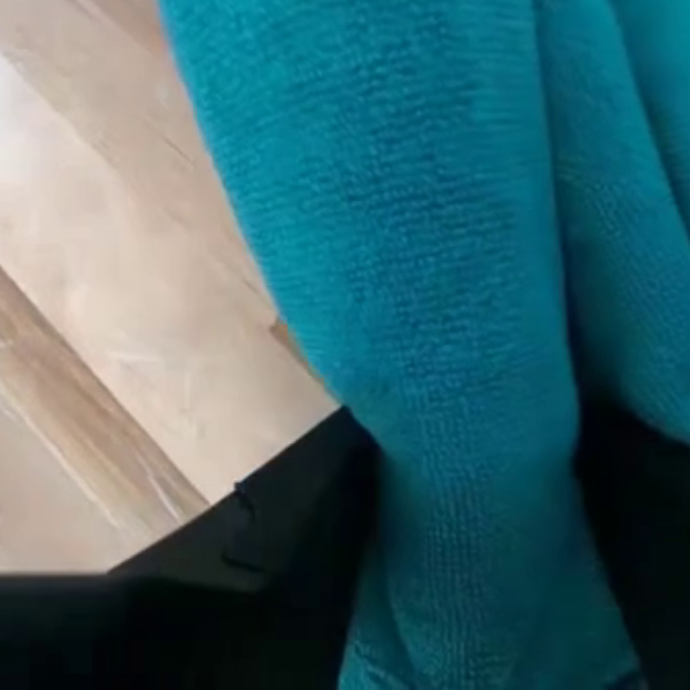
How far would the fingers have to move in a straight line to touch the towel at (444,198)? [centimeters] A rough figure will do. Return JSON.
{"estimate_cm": 5}
